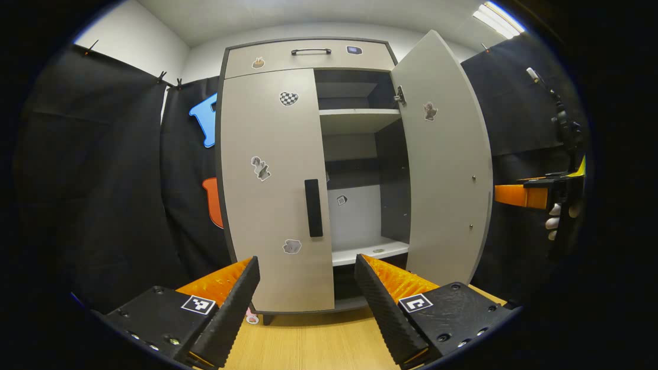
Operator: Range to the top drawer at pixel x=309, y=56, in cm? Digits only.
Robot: 41.4
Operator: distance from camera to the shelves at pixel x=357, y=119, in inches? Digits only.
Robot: 20.1
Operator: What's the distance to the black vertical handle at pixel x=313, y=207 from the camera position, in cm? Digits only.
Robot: 40.4
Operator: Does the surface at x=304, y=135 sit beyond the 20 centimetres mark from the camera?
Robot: yep
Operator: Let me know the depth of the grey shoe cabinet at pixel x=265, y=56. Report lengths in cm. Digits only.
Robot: 39.7
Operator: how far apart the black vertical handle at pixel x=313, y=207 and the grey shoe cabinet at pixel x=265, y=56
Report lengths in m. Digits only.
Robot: 0.488
